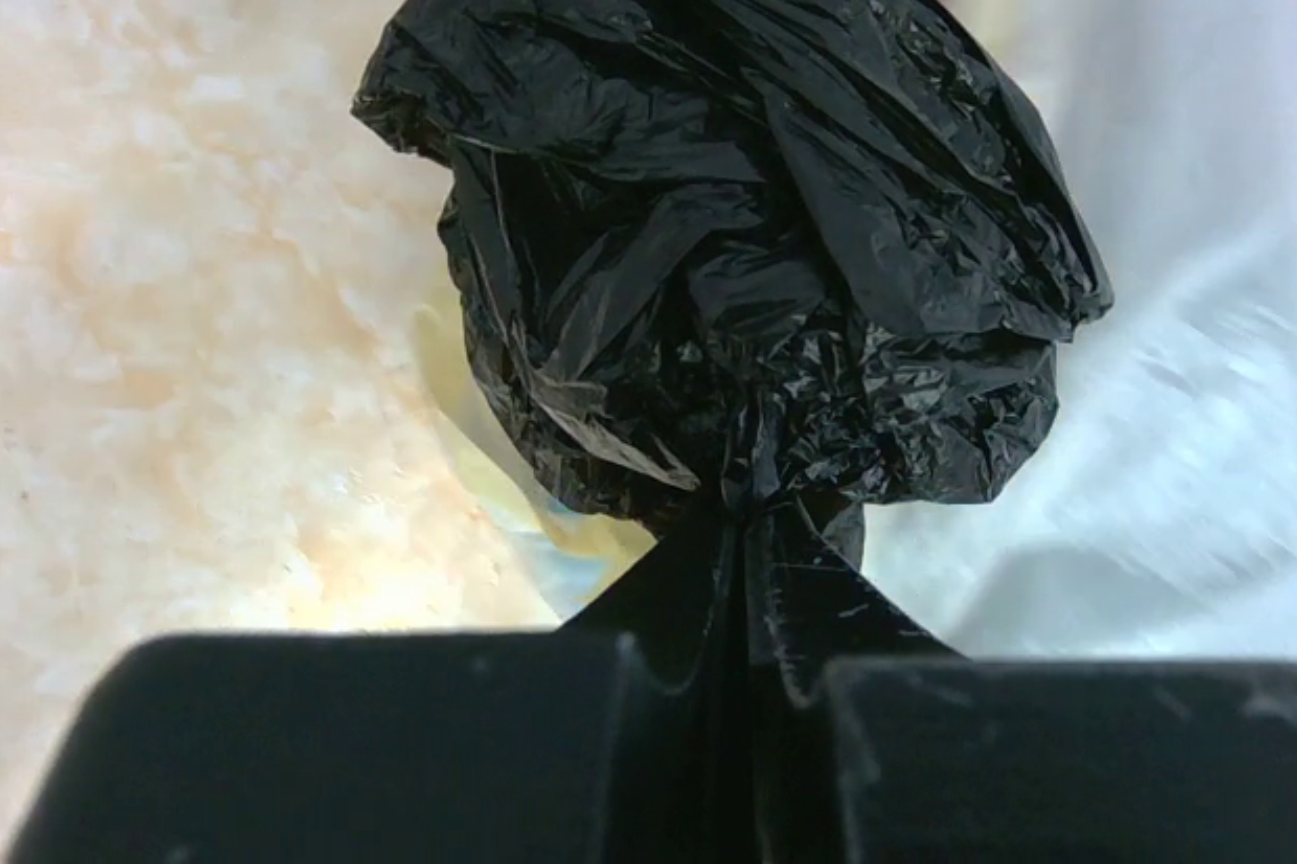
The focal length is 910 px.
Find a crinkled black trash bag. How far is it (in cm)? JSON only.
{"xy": [745, 216], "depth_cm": 12.3}
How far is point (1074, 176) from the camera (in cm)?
21.7
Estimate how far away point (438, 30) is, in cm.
12.5
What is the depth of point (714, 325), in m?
0.120
